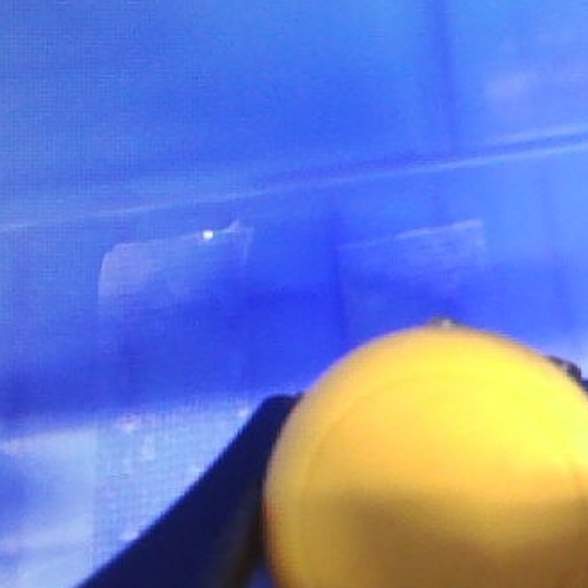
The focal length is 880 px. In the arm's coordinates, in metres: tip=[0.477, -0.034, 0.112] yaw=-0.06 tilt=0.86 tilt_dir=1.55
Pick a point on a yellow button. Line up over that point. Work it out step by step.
Yellow button: at (449, 497)
Spot straight below the gripper: (444, 460)
Error right in the picture ≈ 0.002 m
Error up in the picture ≈ -0.010 m
Picture right, in the arm's axes = (cos(yaw), sin(yaw)) = (cos(-0.06), sin(-0.06)) = (0.998, -0.060)
Picture up, in the arm's axes = (-sin(yaw), cos(yaw)) = (0.060, 0.998)
Move = error right * picture right + error up * picture up = 0.002 * (0.998, -0.060) + (-0.010) * (0.060, 0.998) = (0.001, -0.010) m
Goal = tip + move = (0.477, -0.034) + (0.001, -0.010) = (0.478, -0.044) m
Distance to move = sqrt(0.001^2 + (-0.010)^2) = 0.010 m
Lined up to begin with (within 0.02 m)? 0.010 < 0.02, so yes
